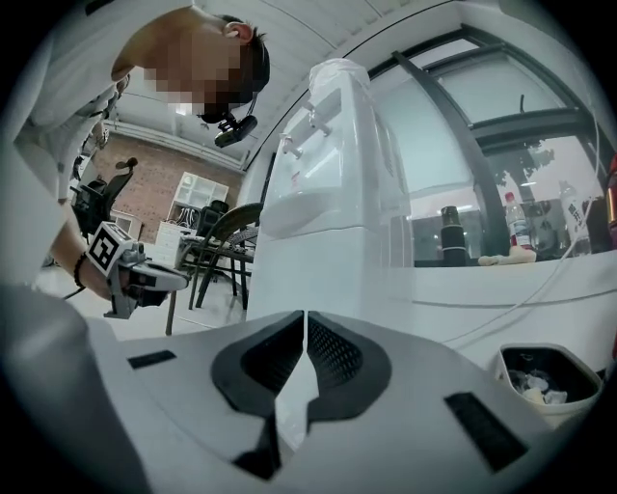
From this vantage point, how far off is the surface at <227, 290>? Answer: 1.46 meters
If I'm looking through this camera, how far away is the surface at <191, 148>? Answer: 2.35 meters
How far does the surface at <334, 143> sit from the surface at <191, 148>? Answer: 3.86 meters
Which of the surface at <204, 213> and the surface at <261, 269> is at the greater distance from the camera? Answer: the surface at <204, 213>
